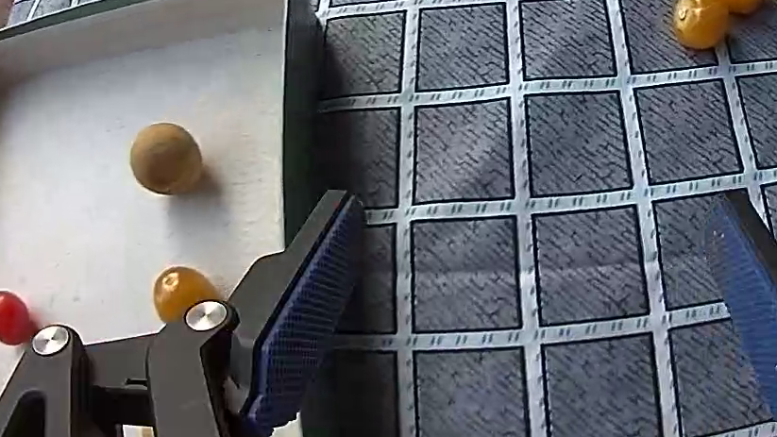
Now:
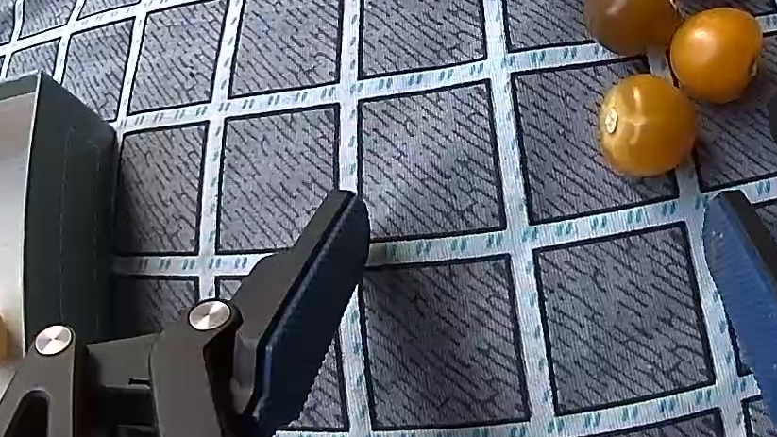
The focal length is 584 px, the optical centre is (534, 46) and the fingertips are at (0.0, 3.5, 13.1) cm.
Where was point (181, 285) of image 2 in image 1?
[387, 114]
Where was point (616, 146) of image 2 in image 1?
[685, 28]
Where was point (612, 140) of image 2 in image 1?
[679, 25]
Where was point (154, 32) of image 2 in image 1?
out of view
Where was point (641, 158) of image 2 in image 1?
[696, 39]
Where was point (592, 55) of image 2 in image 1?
out of view
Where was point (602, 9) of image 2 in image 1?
out of view
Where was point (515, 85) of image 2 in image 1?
out of view
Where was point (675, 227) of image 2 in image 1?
[717, 81]
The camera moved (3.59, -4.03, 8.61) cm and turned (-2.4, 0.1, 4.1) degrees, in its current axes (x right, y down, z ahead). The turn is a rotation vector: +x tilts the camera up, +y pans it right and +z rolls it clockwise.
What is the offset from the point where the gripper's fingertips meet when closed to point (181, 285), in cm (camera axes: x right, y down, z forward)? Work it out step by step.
Match in image 1: (387, 114)
Lens distortion: too large to triangulate
Depth by eye: about 11.7 cm
Right of the camera: about -8.8 cm
Down from the camera: about 6.0 cm
Offset = (right, down, depth) - fingertips = (-8.8, 6.0, 11.7) - (0.0, 3.5, 13.1) = (-8.8, 2.5, -1.4) cm
Between the fingers? no
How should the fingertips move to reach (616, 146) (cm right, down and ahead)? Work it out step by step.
Match in image 1: (685, 28)
Lens distortion: small
Corrected for the turn = (685, 28) rotated by (2.4, -0.1, -4.1) degrees = (682, -7)
Parallax in y = -7 - 146 = -153 px
Pixels from centre = -7 - 46 = -53 px
Depth = (focal length * move down - pixels from centre * move ahead) / parallax = (584 * (-4.03) - (-53) * 8.61) / (-153) = (-2353.52 - (-456.33)) / (-153) = -1897.19 / (-153) = 12.4 cm
Right of the camera = (x - centre x) * depth / focal length = (616 - 534) * 12.4 / 584 = 1.7 cm
Down from the camera = (y - centre y) * depth / focal length = (146 - 46) * 12.4 / 584 = 2.1 cm
Offset = (right, down, depth) - fingertips = (1.7, 2.1, 12.4) - (0.0, 3.5, 13.1) = (1.7, -1.4, -0.7) cm
Between the fingers? maybe
